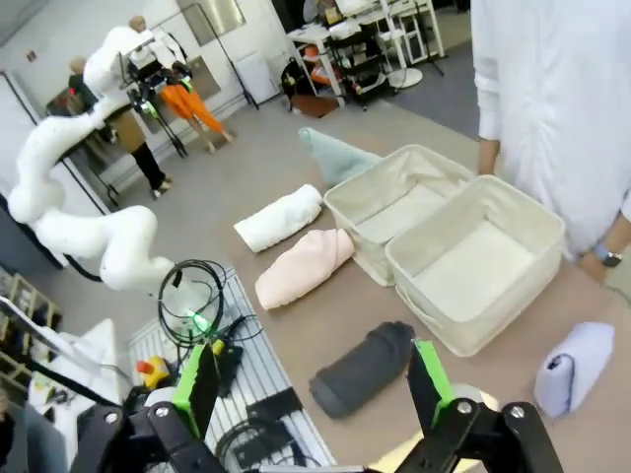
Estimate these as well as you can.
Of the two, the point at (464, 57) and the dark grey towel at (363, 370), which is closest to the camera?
the dark grey towel at (363, 370)

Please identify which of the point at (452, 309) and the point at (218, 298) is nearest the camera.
the point at (452, 309)

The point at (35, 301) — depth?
2.48 meters

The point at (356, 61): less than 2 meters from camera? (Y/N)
N

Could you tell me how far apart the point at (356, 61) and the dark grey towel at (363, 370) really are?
2.99 meters

